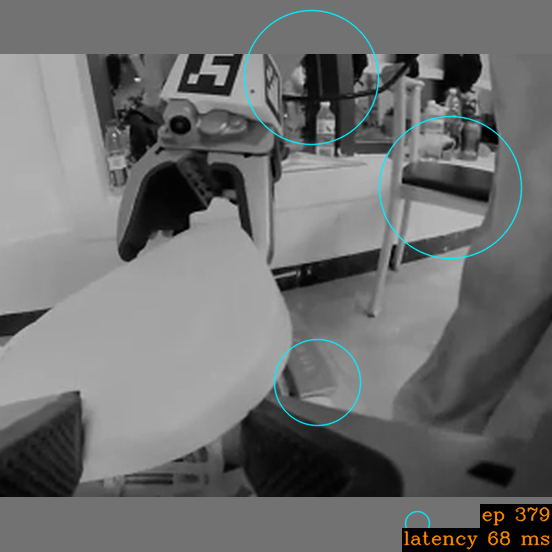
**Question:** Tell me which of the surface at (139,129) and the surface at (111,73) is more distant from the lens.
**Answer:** the surface at (111,73)

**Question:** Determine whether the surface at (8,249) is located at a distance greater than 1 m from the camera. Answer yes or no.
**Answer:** no

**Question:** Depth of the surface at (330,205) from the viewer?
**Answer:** 0.917 m

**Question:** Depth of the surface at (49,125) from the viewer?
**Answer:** 0.468 m

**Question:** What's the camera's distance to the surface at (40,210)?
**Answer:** 0.545 m

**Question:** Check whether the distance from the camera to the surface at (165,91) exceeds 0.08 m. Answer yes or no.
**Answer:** yes

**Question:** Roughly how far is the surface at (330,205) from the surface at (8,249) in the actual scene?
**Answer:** 1.000 m

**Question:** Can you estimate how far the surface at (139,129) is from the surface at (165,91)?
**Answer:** 0.519 m

